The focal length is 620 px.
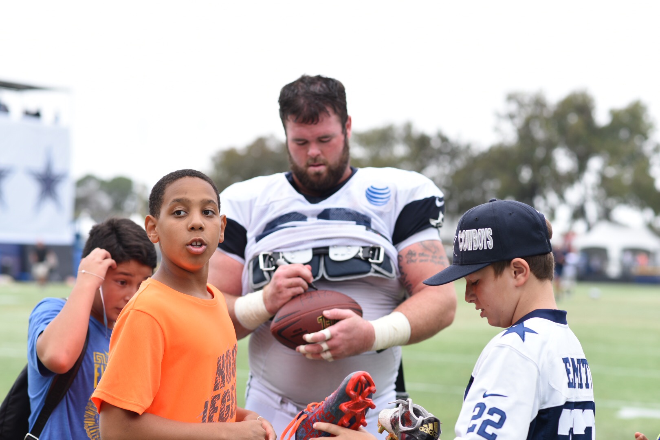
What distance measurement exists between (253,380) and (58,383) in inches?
34.8

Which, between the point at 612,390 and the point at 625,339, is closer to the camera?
the point at 612,390

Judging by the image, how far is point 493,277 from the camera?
6.29 feet

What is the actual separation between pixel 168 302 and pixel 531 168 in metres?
45.6

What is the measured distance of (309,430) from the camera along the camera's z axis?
6.56ft

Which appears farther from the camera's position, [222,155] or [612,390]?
[222,155]

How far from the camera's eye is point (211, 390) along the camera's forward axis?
1917 millimetres

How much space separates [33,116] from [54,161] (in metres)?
2.71

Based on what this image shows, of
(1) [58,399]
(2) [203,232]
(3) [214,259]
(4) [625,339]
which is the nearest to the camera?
(2) [203,232]

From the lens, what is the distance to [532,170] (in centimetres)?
4475

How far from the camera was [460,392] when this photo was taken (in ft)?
21.8

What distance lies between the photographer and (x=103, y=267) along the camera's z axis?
248 centimetres

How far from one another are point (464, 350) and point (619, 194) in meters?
37.7

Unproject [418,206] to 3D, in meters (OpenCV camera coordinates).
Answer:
(0.41, -0.06, 2.88)

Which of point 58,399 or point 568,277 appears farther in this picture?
point 568,277

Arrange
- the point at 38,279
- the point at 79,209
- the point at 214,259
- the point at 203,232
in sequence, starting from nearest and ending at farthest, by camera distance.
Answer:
the point at 203,232, the point at 214,259, the point at 38,279, the point at 79,209

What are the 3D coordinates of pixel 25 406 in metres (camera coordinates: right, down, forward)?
(-1.20, 0.74, 2.44)

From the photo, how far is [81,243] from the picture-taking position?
1022 inches

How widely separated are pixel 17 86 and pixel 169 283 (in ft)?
107

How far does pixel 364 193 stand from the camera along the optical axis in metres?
2.85

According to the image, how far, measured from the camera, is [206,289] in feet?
6.98

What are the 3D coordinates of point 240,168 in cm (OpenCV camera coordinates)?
(-684, -393, 4750)

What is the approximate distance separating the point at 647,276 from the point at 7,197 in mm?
30116
